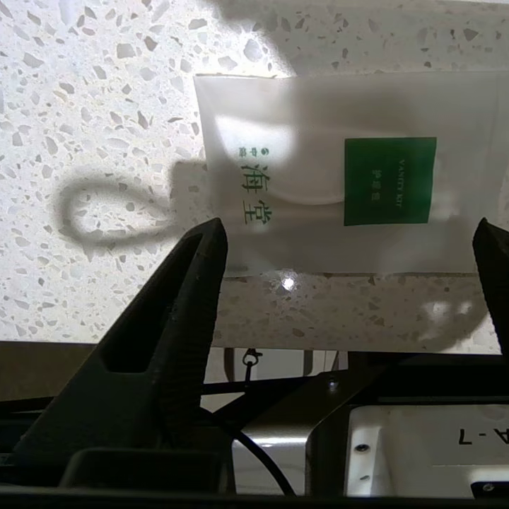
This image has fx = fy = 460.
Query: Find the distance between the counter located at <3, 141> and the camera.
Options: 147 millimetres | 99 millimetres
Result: 147 millimetres
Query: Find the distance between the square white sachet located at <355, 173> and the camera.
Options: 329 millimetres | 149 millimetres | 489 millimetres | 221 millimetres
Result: 149 millimetres
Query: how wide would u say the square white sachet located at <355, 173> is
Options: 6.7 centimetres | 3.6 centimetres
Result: 6.7 centimetres
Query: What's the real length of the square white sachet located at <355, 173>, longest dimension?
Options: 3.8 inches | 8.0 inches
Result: 3.8 inches
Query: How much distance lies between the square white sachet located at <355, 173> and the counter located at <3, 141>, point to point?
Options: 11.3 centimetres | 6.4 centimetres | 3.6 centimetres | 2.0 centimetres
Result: 11.3 centimetres
